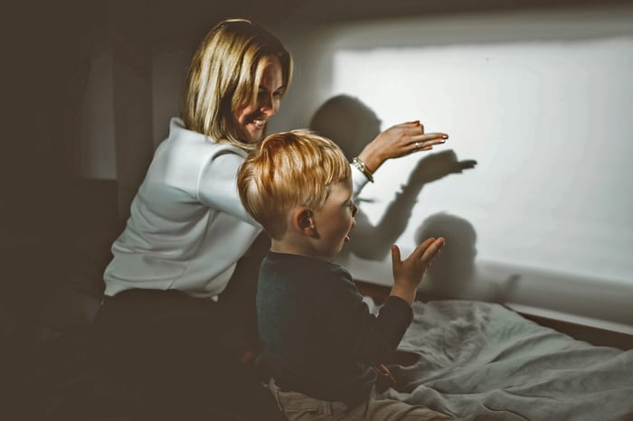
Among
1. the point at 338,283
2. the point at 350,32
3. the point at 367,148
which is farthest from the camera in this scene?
the point at 350,32

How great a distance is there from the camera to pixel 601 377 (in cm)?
75

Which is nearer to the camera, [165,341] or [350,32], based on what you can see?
[165,341]

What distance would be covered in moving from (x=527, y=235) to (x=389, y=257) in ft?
0.95

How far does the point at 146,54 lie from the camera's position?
1.03 meters

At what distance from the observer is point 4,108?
0.97 m

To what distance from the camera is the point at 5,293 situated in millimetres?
897

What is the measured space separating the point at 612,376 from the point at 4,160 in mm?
1181

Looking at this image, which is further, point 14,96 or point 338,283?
point 14,96

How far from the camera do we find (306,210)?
0.60m

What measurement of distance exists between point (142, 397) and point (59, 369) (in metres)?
0.17

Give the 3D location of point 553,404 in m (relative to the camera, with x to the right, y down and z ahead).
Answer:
(0.35, 0.28, 0.70)

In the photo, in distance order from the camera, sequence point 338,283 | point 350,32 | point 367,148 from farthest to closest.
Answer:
point 350,32
point 367,148
point 338,283

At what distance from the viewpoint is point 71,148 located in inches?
41.6

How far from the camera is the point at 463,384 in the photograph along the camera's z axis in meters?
0.78

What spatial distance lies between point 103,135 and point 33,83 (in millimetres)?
166

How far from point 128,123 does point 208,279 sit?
0.43m

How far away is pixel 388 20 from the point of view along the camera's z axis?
0.94 m

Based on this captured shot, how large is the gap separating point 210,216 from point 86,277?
1.11 feet

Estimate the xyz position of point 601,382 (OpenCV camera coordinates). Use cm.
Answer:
(45, 27, 75)

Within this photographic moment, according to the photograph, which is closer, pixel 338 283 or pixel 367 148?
pixel 338 283

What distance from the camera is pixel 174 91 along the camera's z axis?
104cm

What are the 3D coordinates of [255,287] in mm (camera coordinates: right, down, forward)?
(-118, 149, 923)
